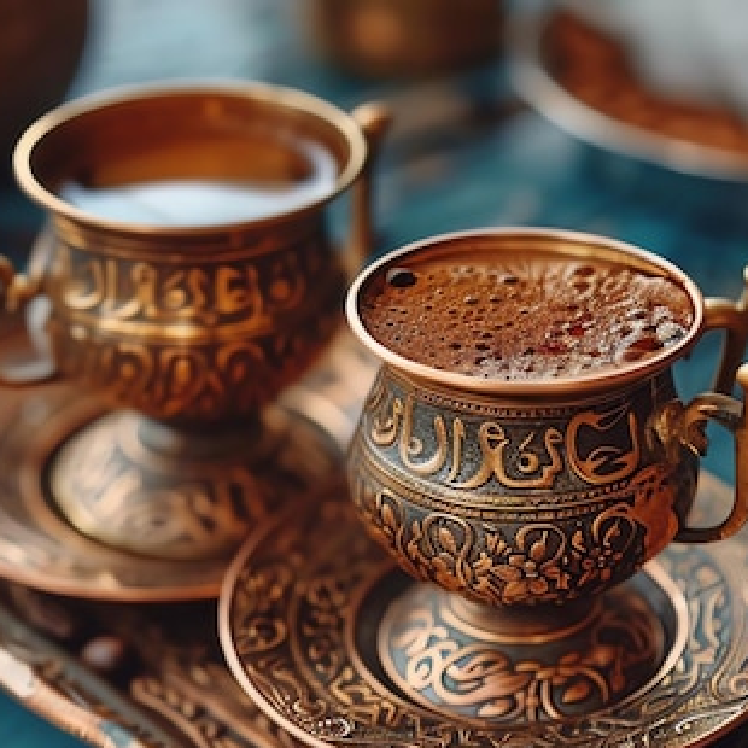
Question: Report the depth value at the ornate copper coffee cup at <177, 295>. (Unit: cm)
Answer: around 47.7 cm

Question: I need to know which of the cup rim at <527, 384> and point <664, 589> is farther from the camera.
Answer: point <664, 589>

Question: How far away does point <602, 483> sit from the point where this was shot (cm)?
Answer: around 42.2 cm

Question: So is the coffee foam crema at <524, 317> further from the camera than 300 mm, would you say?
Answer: yes

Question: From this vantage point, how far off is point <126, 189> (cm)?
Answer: around 50.1 cm

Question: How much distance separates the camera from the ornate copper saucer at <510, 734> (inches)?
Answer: around 17.1 in

